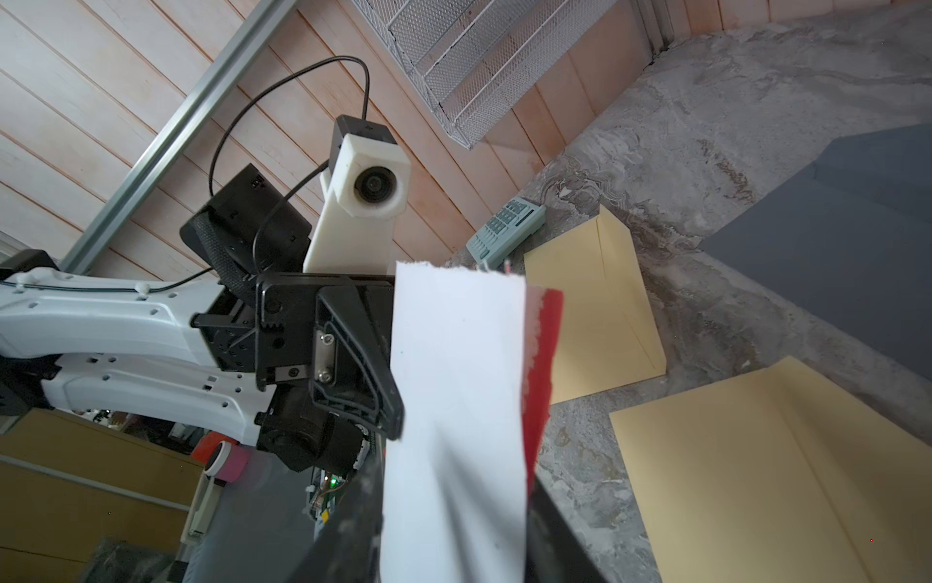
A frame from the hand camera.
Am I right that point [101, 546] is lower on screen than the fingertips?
Yes.
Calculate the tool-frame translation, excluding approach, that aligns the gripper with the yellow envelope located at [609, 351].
Right by 15 cm, then down by 10 cm.
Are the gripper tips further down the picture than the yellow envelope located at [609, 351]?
Yes.
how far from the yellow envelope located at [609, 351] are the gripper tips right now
27 cm.
